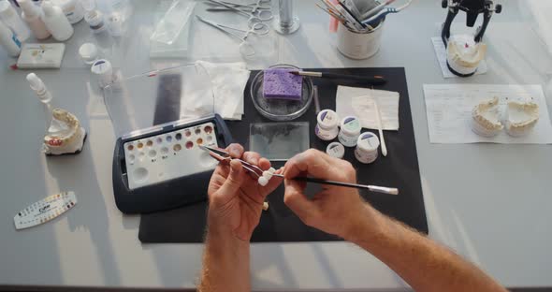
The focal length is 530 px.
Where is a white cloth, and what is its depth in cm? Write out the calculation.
Location: (367, 106)
Opposite edges: (336, 97), (398, 114)
Apparent size = √((398 − 336)² + (114 − 97)²) = 64 px
Real size ≈ 10.3 cm
Distance from the camera = focal length × real size / apparent size = 530 × 10.3 / 64 = 85.3 cm
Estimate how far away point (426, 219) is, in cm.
75.2
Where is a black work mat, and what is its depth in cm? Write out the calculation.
Location: (366, 174)
Opposite edges: (138, 236), (414, 140)
Apparent size = √((414 − 138)² + (236 − 140)²) = 292 px
Real size ≈ 42.5 cm
Distance from the camera = focal length × real size / apparent size = 530 × 42.5 / 292 = 77.1 cm
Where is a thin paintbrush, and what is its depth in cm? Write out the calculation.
Location: (347, 184)
Opposite edges: (273, 175), (398, 191)
Apparent size = √((398 − 273)² + (191 − 175)²) = 126 px
Real size ≈ 14.9 cm
Distance from the camera = focal length × real size / apparent size = 530 × 14.9 / 126 = 62.7 cm
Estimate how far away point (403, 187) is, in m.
0.775
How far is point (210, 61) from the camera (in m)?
0.915
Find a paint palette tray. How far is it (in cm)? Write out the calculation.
Location: (162, 138)
Opposite edges: (152, 211), (171, 68)
Apparent size = √((171 − 152)² + (211 − 68)²) = 144 px
Real size ≈ 22.2 cm
Distance from the camera = focal length × real size / apparent size = 530 × 22.2 / 144 = 81.7 cm
